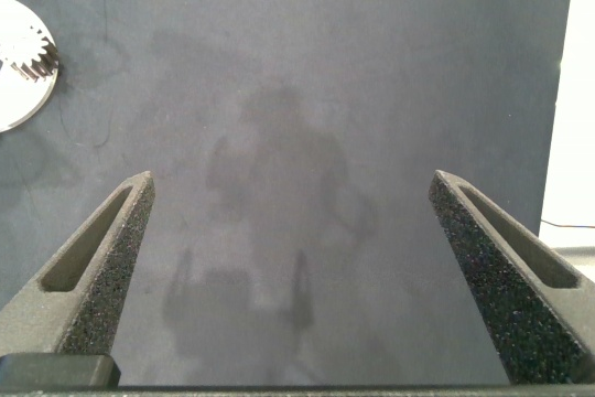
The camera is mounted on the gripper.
Q: gripper aperture needed for the gear at <30, 53>, in centimetres? Number only.
A: 3.8
Q: Checking: how far is the gear at <30, 53> from my camera right now, in centimetres? Number only.
A: 30.1
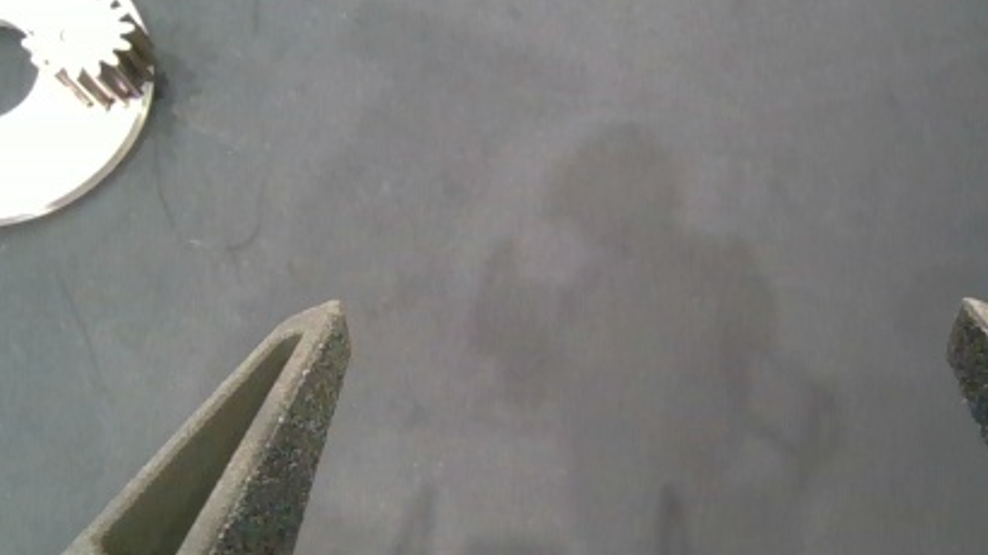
Q: Checking: how far is the gear at <94, 49> from my camera right now, in centimetres? Number only.
A: 31.1
